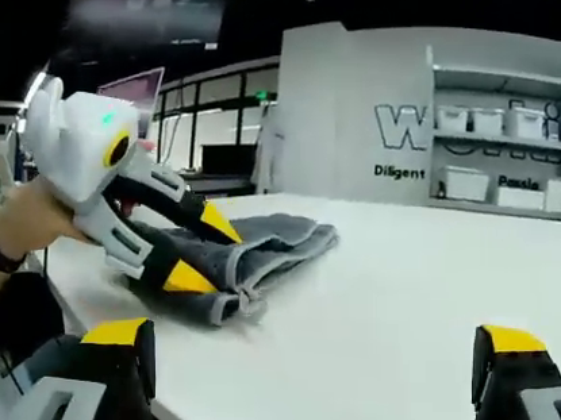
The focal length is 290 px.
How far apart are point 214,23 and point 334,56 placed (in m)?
2.66

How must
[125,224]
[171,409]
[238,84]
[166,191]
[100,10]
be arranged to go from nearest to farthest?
[171,409], [125,224], [166,191], [100,10], [238,84]

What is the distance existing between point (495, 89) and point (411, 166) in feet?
3.98

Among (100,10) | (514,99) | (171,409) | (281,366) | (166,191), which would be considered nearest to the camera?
(171,409)

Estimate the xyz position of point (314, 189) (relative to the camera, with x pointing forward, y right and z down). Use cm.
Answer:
(306.1, 36.3, -21.7)

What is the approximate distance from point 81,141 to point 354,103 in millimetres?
3053

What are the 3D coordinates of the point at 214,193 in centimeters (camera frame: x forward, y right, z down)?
(271.3, -64.0, -15.2)

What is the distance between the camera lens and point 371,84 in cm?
273.5

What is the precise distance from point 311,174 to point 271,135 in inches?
23.84

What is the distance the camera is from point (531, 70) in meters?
1.82

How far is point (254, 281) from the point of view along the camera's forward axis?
0.796 feet

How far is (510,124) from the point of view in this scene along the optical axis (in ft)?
5.57

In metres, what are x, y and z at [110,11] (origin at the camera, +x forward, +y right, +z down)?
(0.591, -0.534, -0.581)

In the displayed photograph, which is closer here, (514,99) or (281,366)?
(281,366)

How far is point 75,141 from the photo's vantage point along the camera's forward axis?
136 millimetres

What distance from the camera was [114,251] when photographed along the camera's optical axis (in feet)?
0.59

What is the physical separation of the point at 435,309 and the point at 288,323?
0.14 m

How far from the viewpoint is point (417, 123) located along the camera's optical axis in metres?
2.56

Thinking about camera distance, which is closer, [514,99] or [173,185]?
[173,185]

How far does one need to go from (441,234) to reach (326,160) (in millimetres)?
2472

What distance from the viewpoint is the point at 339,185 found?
2999 mm

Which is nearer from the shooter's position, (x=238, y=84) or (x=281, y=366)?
(x=281, y=366)

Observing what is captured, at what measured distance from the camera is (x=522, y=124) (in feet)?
5.14
